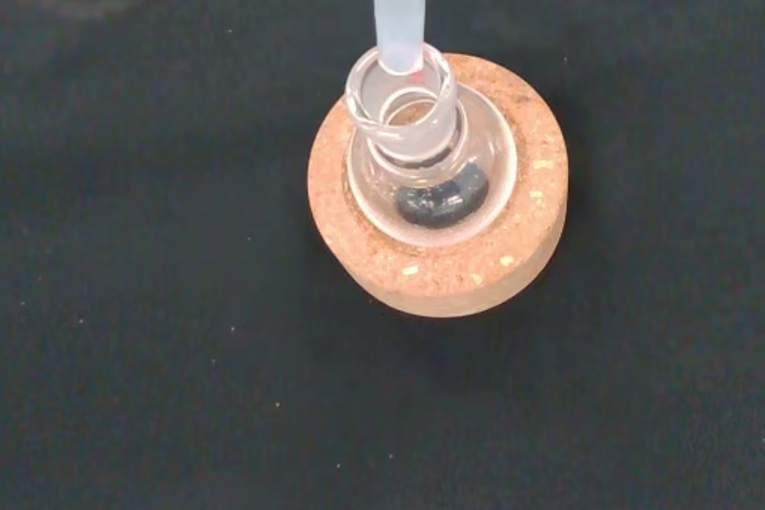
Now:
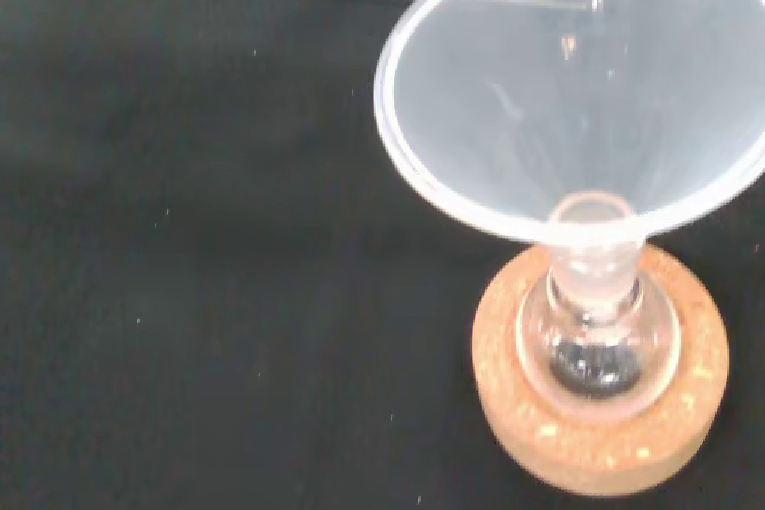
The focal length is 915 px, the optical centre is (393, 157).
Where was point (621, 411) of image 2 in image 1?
[476, 227]
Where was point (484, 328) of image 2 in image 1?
[320, 191]
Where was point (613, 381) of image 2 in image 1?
[460, 202]
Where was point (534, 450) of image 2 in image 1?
[401, 293]
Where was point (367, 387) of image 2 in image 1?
[224, 286]
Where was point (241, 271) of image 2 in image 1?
[53, 211]
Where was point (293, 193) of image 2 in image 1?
[84, 110]
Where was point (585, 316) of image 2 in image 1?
[411, 150]
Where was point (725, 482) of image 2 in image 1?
[591, 259]
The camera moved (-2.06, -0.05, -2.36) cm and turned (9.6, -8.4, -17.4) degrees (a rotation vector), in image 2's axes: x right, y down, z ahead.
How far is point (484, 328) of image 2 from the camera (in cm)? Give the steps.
In image 1: (320, 191)
Lens distortion: small
With the camera's turn undone = (320, 191) rotated by (-9.6, 8.4, 17.4) degrees = (422, 341)
Shift in x = 422 - 484 = -62 px
Pixels from centre = 422 - 393 = 29 px
Depth = (focal length * move right - pixels from centre * move ahead) / shift = (915 * (-2.06) - 29 * (-2.36)) / (-62) = (-1884.9 - (-68.44)) / (-62) = -1816.46 / (-62) = 29.3 cm
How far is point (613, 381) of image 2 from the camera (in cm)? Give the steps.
In image 1: (460, 202)
Lens distortion: small
With the camera's turn undone = (460, 202) rotated by (-9.6, 8.4, 17.4) degrees = (558, 399)
Shift in x = 558 - 613 = -55 px
Pixels from centre = 558 - 393 = 165 px
Depth = (focal length * move right - pixels from centre * move ahead) / shift = (915 * (-2.06) - 165 * (-2.36)) / (-55) = (-1884.9 - (-389.4)) / (-55) = -1495.5 / (-55) = 27.2 cm
